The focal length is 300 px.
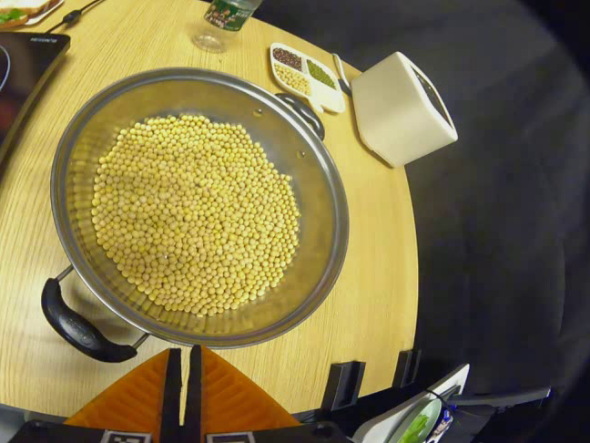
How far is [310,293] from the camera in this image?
258 millimetres

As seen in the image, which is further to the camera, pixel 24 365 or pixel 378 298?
pixel 378 298

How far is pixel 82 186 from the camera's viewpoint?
0.572 ft

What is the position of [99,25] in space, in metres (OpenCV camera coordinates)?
(-0.236, -0.332, 0.259)

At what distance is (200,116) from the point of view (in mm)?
280

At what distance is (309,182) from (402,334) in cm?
33.7

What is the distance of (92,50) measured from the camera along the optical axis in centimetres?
24.0

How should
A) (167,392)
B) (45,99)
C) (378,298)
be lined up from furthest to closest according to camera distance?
(378,298), (45,99), (167,392)

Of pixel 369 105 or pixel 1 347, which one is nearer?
pixel 1 347

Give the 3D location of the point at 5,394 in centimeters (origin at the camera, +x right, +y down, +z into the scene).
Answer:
(-20.6, 16.4, 10.1)

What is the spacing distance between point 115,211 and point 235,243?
116 millimetres

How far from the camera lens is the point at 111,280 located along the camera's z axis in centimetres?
17.0

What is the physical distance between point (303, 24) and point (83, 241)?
0.734 m

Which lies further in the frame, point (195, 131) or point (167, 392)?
point (195, 131)

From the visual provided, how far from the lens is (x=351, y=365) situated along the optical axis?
33.3cm

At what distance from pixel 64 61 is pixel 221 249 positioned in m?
0.312

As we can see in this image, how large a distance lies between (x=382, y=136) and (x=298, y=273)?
1.086 ft

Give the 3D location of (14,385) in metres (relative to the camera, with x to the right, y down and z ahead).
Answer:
(-0.200, 0.154, 0.111)

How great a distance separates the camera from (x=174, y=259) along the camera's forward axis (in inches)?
8.79

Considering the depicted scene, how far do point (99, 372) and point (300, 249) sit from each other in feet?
0.763

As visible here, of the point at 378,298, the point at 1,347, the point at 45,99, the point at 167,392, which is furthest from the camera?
the point at 378,298

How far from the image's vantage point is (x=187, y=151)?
265 millimetres

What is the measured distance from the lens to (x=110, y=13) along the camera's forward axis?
0.279 meters
